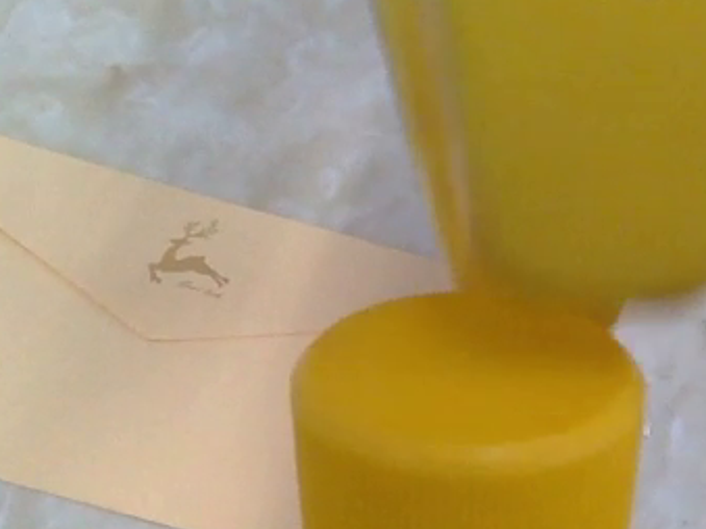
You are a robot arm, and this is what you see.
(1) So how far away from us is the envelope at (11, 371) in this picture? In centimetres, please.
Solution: About 25.9 centimetres.
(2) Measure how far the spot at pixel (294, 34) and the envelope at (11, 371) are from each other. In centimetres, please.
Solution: About 16.3 centimetres.
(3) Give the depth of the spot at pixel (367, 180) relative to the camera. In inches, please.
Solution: About 11.8 inches.
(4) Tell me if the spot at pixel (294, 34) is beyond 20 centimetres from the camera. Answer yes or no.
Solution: Yes.
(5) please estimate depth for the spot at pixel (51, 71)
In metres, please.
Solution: About 0.317 metres.
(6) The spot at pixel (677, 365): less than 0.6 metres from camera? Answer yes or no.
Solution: Yes.
